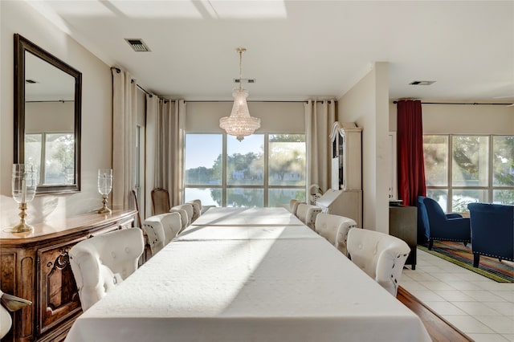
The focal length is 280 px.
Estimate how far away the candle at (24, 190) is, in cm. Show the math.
Endpoints: (24, 177), (24, 203)
True span ~ 19.1 cm
Span in the image = 203 - 177 = 26 px
Depth = focal length * true span / span in the image = 280 * 19.1 / 26 = 205.7 cm
